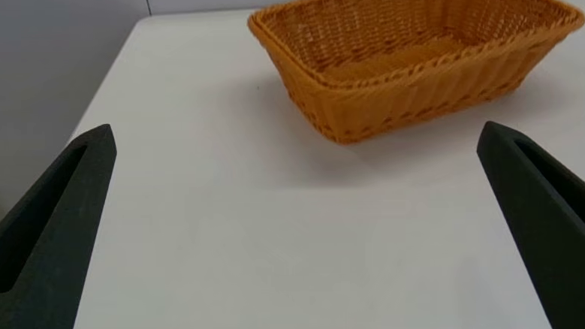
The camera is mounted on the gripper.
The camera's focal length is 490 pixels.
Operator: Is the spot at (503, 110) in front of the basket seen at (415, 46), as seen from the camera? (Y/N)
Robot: Y
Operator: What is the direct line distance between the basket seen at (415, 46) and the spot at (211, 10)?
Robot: 12.4 in
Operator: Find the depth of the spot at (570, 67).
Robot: 22.3 in
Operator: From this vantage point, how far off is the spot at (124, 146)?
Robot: 19.1 in
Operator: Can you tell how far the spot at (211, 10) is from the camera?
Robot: 28.8 in
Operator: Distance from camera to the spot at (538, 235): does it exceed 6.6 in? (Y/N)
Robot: N
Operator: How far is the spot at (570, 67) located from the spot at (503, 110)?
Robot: 5.0 in
